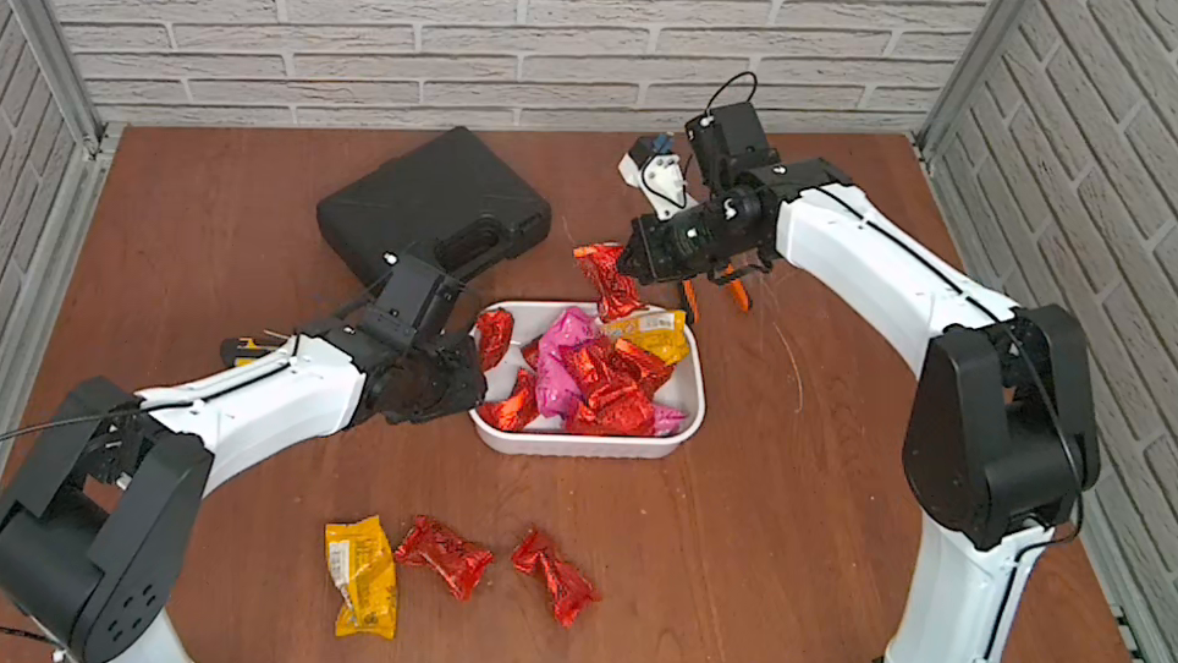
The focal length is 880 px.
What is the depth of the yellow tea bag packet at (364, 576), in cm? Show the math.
Endpoints: (355, 517), (372, 636)
Actual size ≈ 10.5 cm
Size in pixels = √((372 − 355)² + (636 − 517)²) = 120 px
Depth = focal length × actual size ÷ size in pixels = 880 × 10.5 ÷ 120 = 77.0 cm
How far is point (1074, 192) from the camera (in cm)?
98.3
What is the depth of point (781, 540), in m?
0.883
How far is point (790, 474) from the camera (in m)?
0.929
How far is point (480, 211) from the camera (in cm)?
107.2
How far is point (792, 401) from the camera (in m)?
0.981
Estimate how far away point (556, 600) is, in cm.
80.9
